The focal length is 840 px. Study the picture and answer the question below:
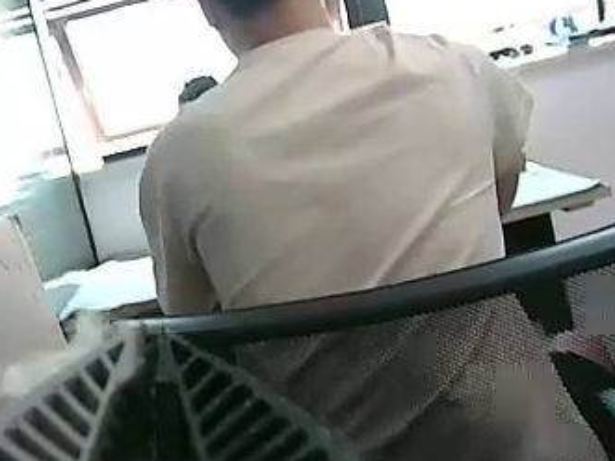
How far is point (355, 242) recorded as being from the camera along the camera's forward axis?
0.86 m

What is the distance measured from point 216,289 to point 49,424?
0.82m

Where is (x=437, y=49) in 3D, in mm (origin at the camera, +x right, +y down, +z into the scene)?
(141, -199, 936)

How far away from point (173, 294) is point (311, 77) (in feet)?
0.96

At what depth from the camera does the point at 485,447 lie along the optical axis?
835mm

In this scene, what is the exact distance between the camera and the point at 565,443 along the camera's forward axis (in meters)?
0.86

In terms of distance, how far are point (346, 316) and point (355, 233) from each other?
15.1 cm

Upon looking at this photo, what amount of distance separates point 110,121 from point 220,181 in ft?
5.68

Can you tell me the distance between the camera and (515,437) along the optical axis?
83.7cm

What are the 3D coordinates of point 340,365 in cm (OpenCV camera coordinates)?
(3.1, 12.8, 81.7)

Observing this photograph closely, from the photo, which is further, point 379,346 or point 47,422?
point 379,346

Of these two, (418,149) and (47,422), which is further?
(418,149)

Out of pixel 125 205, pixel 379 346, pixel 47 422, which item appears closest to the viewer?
pixel 47 422

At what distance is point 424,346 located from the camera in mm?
810

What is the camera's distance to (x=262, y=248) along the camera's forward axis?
34.11 inches

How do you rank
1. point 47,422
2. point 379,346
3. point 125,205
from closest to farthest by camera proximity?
point 47,422
point 379,346
point 125,205

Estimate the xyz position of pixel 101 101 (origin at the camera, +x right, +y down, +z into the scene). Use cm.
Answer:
(-62.6, -39.3, 249.0)

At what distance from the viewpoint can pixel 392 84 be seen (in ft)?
2.93

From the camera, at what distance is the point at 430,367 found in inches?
32.01

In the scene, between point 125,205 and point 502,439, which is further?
point 125,205

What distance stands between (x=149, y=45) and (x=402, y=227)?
1788 millimetres

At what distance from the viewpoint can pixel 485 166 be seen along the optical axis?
0.93 metres

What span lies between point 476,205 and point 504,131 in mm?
114
